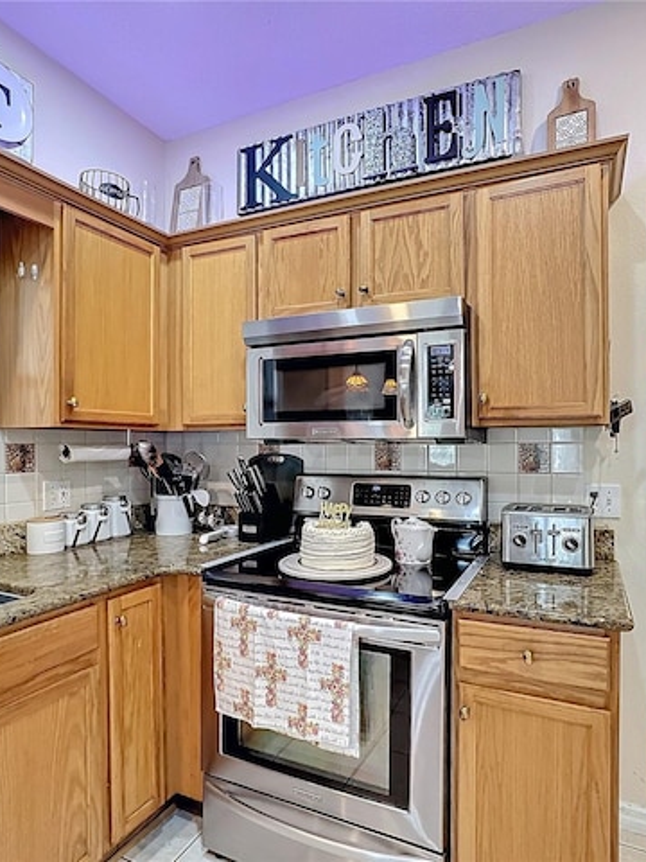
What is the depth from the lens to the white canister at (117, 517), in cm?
225.6
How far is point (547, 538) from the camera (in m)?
1.634
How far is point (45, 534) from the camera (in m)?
1.939
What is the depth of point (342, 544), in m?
1.668
